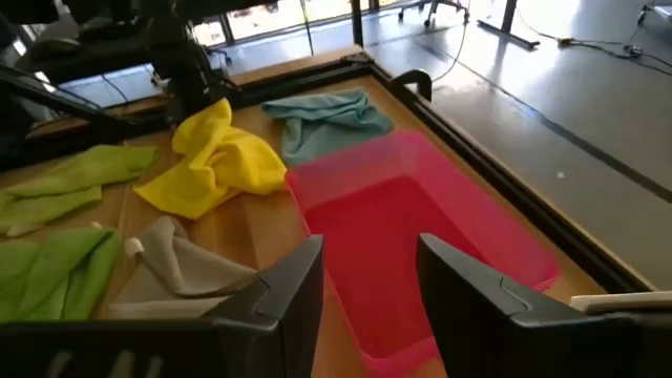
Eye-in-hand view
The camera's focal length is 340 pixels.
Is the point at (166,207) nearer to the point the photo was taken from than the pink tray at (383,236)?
No
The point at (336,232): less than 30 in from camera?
Yes
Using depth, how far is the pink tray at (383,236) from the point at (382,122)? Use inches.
9.2 in
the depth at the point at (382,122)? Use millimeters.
577 mm
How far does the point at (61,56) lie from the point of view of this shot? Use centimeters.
90.5 cm
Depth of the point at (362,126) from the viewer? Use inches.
22.9 in
